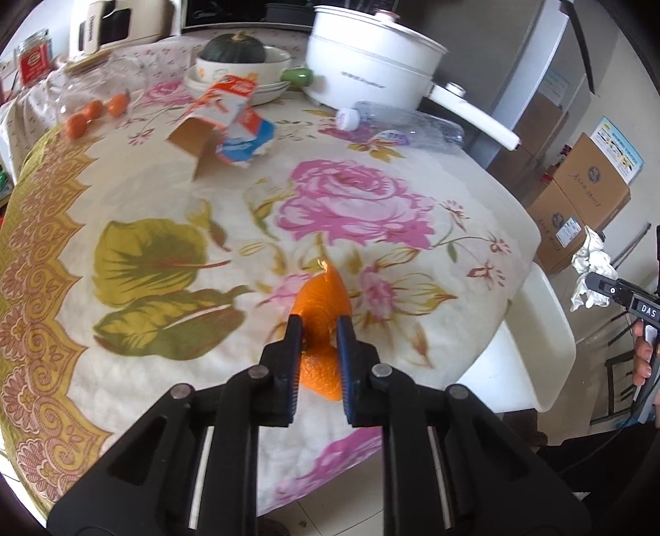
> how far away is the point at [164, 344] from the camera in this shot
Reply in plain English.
Looks like 13.1 cm.
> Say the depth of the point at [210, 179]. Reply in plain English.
Estimated at 22.0 cm.
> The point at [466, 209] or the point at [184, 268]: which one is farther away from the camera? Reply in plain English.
The farther one is the point at [466, 209].
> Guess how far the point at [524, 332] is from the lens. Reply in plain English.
It's 38.8 cm away.
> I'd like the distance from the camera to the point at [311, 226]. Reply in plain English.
21.2 cm, roughly.
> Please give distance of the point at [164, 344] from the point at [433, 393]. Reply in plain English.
About 14.8 cm, straight-line.
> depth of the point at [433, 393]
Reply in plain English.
About 6.7 cm from the camera.
